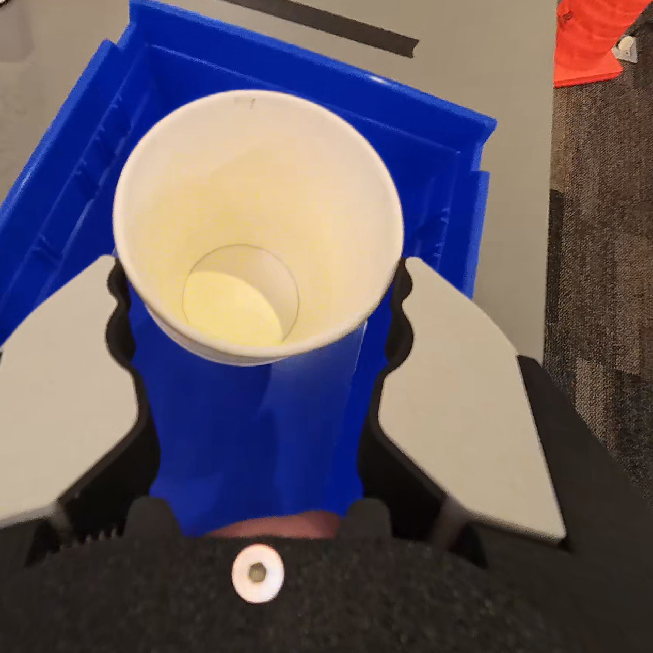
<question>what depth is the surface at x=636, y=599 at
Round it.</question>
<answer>about 6 cm</answer>
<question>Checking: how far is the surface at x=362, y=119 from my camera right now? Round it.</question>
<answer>about 25 cm</answer>
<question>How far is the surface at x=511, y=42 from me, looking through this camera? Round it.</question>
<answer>about 40 cm</answer>
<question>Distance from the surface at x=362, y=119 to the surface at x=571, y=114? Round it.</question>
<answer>about 151 cm</answer>
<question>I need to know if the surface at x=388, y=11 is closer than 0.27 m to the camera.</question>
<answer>nope</answer>
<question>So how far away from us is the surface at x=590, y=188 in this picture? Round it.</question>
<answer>about 137 cm</answer>
